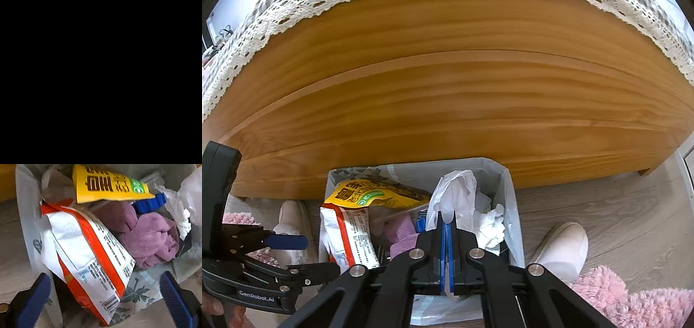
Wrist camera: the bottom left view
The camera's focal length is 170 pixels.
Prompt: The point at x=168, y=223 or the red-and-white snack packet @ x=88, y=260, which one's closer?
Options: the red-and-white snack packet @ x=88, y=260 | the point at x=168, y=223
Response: the red-and-white snack packet @ x=88, y=260

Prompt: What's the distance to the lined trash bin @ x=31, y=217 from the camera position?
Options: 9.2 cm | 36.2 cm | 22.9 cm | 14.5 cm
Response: 14.5 cm

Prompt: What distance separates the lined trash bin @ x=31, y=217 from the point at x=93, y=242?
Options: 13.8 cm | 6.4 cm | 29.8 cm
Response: 6.4 cm

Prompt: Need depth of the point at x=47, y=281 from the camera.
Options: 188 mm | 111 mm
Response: 111 mm

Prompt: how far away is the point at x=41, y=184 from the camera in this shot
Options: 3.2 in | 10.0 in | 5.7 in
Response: 5.7 in

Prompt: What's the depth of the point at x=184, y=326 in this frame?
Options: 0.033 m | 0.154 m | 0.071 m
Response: 0.071 m

